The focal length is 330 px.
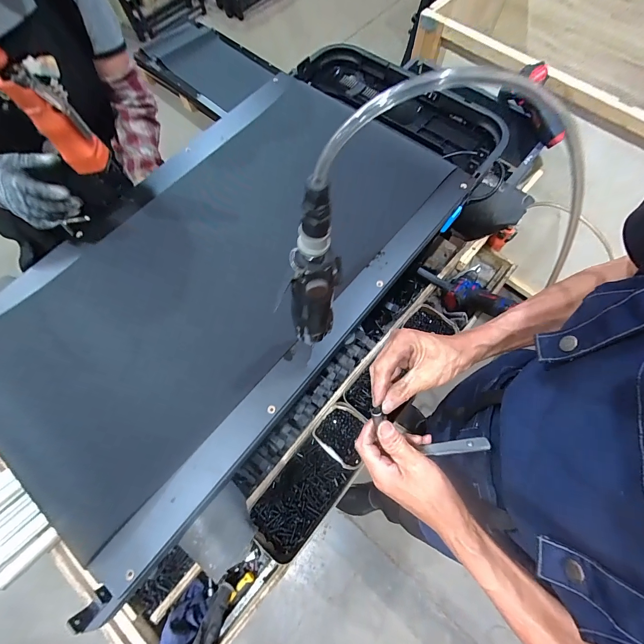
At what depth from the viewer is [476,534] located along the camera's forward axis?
33.5 cm

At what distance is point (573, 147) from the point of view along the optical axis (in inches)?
35.22

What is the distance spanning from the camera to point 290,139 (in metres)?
0.62

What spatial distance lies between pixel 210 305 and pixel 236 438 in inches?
9.35

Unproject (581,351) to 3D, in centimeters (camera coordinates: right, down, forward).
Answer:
(21.5, 2.4, 27.1)

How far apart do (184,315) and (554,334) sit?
51.9 centimetres

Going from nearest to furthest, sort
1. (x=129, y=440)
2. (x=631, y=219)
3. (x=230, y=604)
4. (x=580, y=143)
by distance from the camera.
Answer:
(x=631, y=219)
(x=129, y=440)
(x=230, y=604)
(x=580, y=143)

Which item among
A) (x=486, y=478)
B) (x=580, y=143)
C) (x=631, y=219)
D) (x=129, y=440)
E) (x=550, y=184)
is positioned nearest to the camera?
(x=631, y=219)

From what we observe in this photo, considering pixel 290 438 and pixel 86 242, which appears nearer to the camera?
pixel 86 242

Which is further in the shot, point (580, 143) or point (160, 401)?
point (580, 143)

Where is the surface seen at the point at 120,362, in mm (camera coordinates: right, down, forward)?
(-324, 65, 524)

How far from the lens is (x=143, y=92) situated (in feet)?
2.30

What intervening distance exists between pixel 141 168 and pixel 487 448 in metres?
0.83

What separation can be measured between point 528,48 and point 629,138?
87.3 centimetres

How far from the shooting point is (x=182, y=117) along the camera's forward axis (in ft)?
6.65

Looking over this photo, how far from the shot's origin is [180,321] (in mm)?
557

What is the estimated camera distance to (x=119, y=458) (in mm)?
480

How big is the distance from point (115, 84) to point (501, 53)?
100.3cm

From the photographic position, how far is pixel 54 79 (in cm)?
56.7

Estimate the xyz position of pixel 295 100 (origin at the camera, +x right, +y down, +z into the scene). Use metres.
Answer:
(-0.048, -0.399, 0.589)

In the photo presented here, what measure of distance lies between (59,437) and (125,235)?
1.095 ft

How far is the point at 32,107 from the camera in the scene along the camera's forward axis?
40.7 centimetres

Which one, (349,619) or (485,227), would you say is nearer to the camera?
(485,227)
